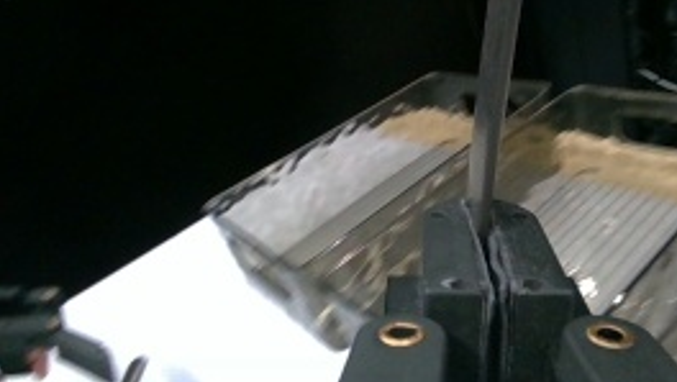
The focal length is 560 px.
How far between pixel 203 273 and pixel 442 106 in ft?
0.93

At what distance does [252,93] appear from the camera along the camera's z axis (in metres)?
0.88

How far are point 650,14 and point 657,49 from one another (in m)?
0.10

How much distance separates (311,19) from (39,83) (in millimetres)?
402

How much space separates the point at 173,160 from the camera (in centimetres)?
82.4

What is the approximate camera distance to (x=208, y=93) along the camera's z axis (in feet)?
2.76

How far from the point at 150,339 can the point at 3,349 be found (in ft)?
0.46

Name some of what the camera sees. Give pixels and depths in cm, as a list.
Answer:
- blade (496, 49): 8.4 cm

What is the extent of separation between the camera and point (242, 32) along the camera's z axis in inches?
33.92

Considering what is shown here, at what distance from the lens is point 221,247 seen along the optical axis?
563mm

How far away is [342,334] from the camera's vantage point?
14.67 inches

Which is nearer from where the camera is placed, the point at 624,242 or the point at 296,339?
the point at 624,242

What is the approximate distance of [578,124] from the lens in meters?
0.43

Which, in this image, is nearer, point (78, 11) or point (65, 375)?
point (65, 375)

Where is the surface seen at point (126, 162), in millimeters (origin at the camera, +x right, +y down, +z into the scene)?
(-279, -37, 790)

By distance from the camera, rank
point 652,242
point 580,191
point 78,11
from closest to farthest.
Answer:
point 652,242 → point 580,191 → point 78,11

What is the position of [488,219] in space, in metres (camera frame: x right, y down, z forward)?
(0.027, 0.005, 0.096)

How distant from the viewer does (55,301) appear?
0.37 meters
